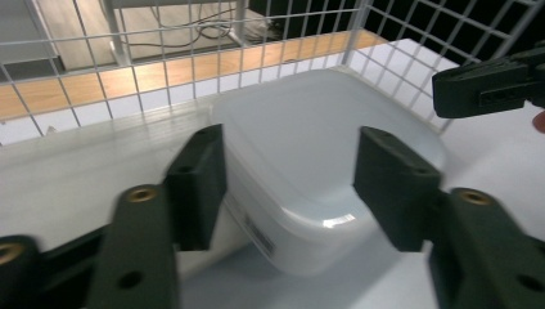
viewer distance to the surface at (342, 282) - 18.2 cm
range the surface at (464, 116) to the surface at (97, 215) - 22.7 cm
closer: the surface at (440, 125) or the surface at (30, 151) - the surface at (30, 151)
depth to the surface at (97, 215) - 17.3 cm
